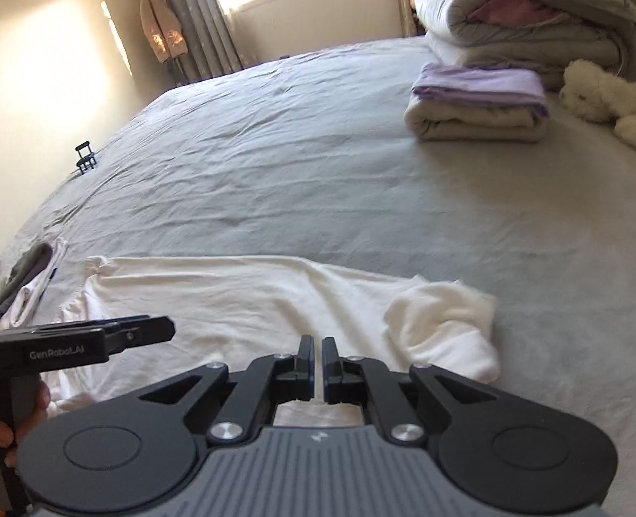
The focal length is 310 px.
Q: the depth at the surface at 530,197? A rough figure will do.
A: About 26 cm
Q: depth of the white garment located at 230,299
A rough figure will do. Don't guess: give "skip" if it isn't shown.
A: About 26 cm
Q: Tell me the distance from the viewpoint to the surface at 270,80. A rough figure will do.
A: About 92 cm
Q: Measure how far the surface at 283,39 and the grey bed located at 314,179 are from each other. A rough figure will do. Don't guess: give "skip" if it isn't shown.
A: About 232 cm
